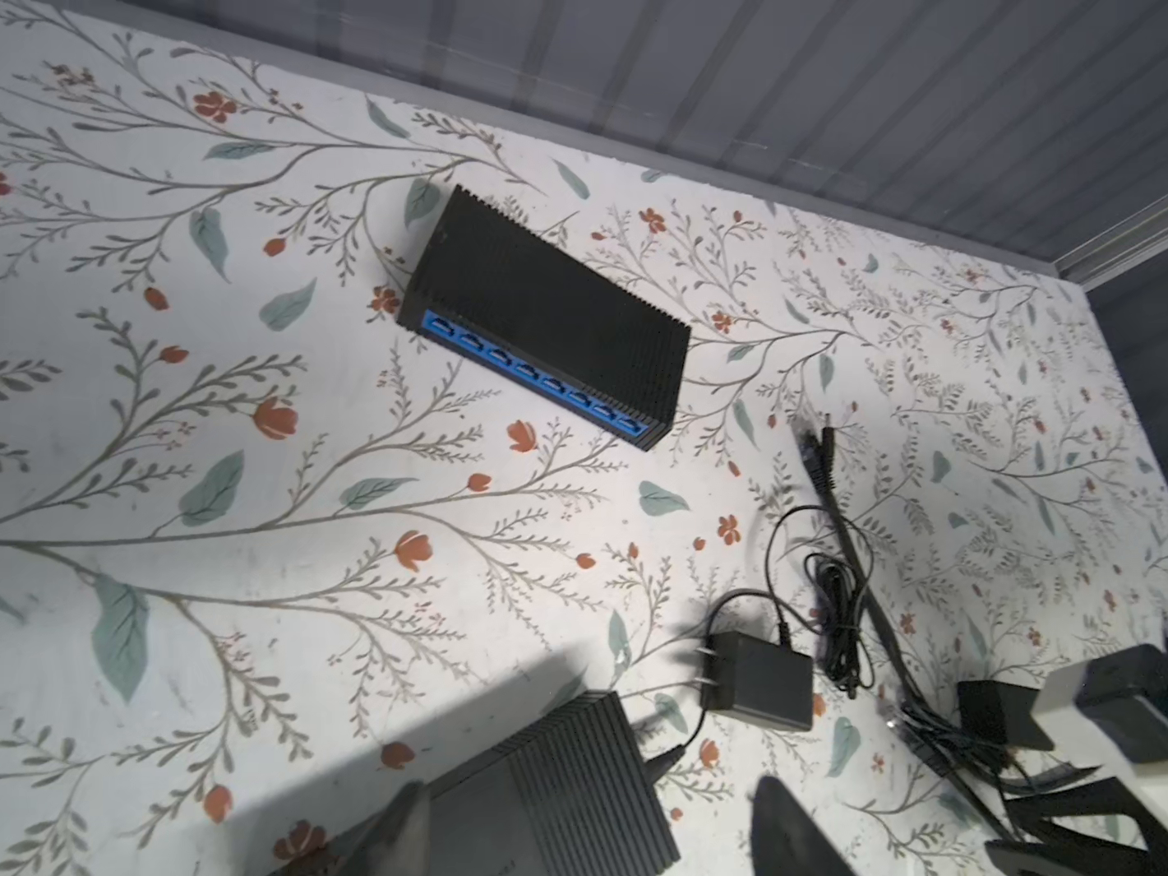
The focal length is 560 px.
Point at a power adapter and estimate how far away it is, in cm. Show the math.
Position in the image: (762, 676)
Edges: (705, 676), (812, 684)
Apparent span = √((812 − 705)² + (684 − 676)²) = 107 px
Real span ≈ 5.4 cm
Distance = focal length × real span / apparent span = 560 × 5.4 / 107 = 28.3 cm
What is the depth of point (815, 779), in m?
0.291
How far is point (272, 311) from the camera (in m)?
0.239
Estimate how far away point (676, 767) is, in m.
0.260
